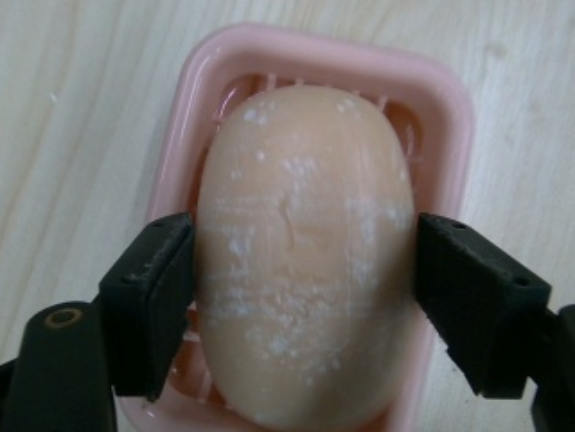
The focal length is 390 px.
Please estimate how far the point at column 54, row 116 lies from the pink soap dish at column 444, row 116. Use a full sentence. The actual distance between the point at column 54, row 116 and the pink soap dish at column 444, row 116 is close to 135 mm.
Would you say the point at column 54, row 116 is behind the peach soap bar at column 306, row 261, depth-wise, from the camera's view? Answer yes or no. Yes
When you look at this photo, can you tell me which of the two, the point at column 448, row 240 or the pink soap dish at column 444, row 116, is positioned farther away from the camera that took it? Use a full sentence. Between the pink soap dish at column 444, row 116 and the point at column 448, row 240, the one that lies farther from the camera is the pink soap dish at column 444, row 116.
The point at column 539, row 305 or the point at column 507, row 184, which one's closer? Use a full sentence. Between the point at column 507, row 184 and the point at column 539, row 305, the lens is nearest to the point at column 539, row 305.
